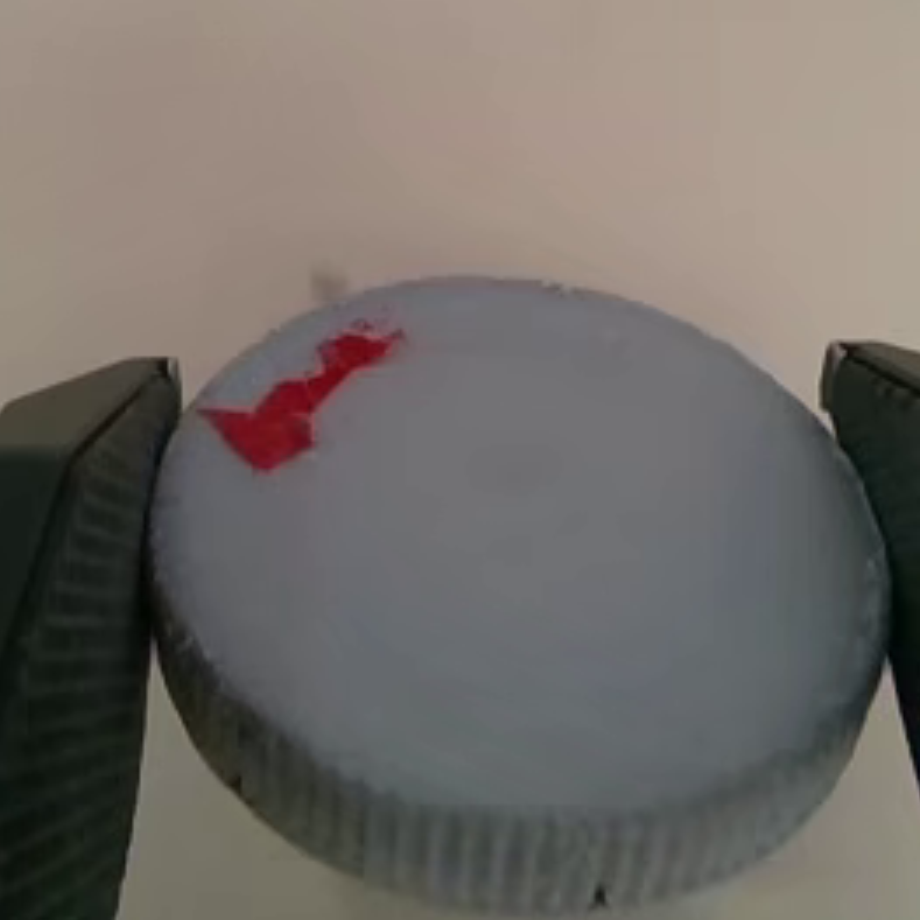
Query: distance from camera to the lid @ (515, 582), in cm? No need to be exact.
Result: 8 cm.
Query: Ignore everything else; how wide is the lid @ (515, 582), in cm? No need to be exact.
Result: 4 cm.
